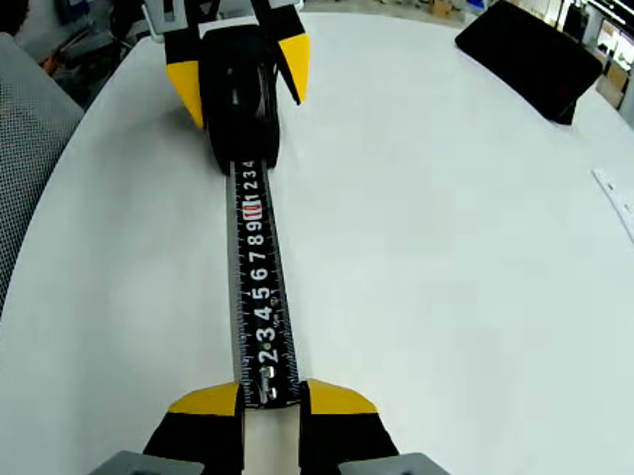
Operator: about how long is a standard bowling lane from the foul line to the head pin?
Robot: it's 60 feet, or about 18.3 metres.
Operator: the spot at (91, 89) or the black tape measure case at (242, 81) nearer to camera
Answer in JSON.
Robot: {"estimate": "black tape measure case at (242, 81)"}
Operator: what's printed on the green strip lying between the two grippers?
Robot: the strip is black, with white numbers and markings
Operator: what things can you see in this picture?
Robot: there's a white table with a black tape measure pulled out on it, two grippers with yellow and black fingers, a flat black object near the far edge, a white strip at the right, and some grey mesh at the left.
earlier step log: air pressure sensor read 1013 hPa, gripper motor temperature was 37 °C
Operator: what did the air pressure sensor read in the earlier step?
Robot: the air pressure sensor read 1013 hPa.
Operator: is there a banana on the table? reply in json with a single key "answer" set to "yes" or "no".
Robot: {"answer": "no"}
